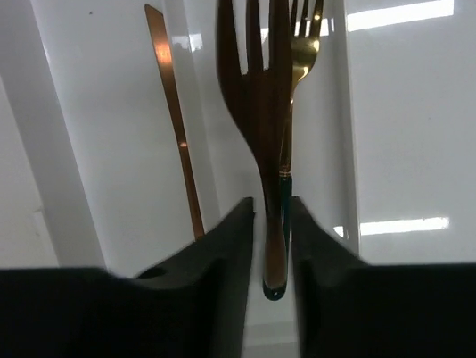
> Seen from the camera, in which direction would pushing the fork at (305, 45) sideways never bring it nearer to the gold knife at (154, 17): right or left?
right
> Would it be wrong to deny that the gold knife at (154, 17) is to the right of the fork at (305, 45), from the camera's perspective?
no
